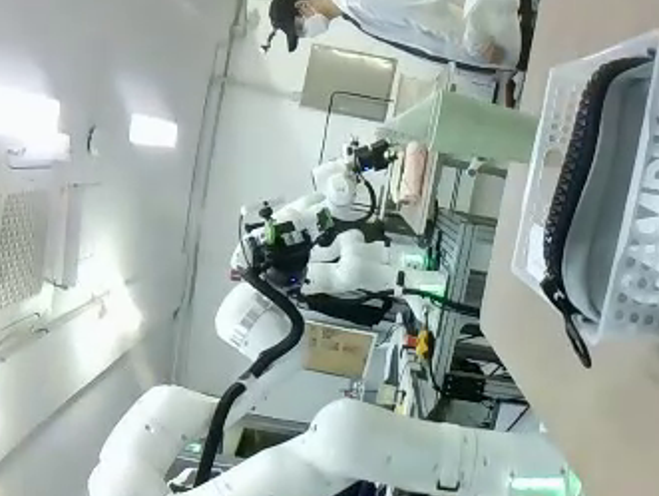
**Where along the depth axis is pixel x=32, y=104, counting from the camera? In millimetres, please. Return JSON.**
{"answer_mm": 2937}

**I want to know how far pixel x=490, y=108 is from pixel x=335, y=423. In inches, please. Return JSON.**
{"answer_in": 18.8}

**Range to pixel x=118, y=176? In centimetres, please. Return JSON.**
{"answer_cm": 413.1}

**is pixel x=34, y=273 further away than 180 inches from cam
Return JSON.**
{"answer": false}

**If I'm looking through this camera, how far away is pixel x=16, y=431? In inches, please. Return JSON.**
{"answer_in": 123.5}

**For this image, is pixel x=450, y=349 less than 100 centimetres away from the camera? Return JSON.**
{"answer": false}

